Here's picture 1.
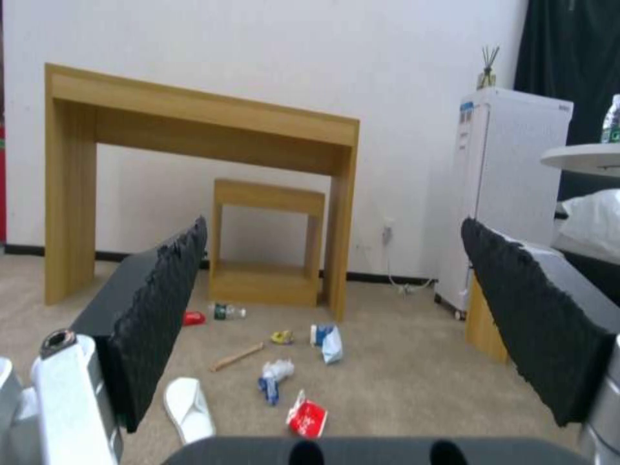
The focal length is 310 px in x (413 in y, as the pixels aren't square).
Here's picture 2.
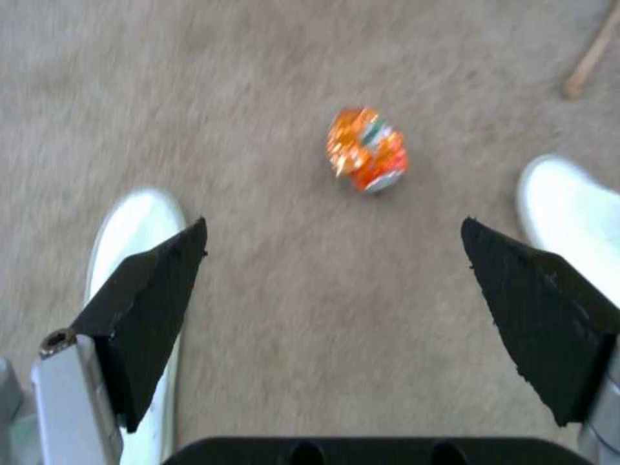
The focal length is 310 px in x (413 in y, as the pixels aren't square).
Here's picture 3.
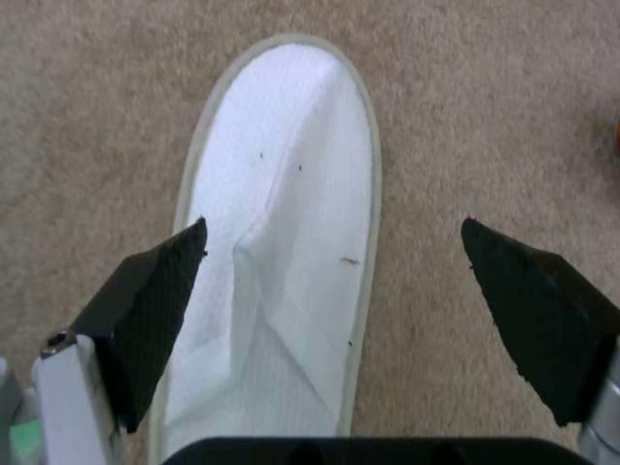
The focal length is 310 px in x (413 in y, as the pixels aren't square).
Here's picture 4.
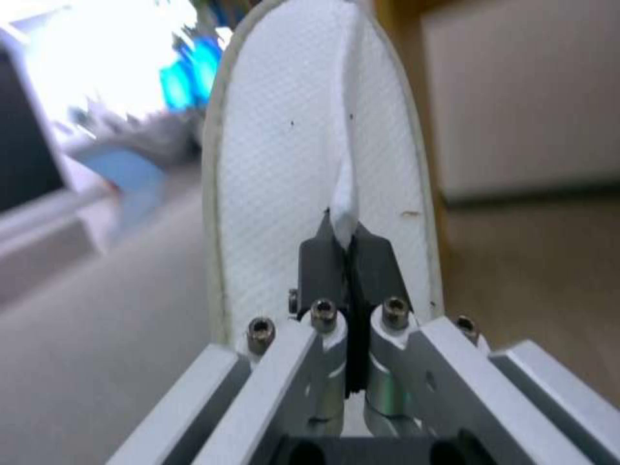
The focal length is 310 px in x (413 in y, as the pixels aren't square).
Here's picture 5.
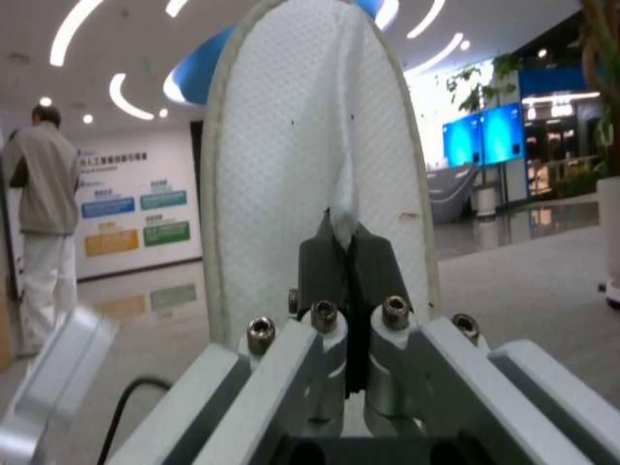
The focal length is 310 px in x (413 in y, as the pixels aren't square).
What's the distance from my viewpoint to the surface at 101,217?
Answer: 5.67m
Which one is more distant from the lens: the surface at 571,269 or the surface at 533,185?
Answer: the surface at 533,185
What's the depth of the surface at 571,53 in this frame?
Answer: 6.12m
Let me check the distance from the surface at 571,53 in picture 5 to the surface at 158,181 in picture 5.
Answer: 8.31m
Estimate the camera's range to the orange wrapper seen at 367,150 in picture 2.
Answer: 0.34m
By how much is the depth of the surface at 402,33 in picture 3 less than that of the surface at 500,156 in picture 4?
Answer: 0.94m
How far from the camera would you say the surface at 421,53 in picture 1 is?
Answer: 2.19m
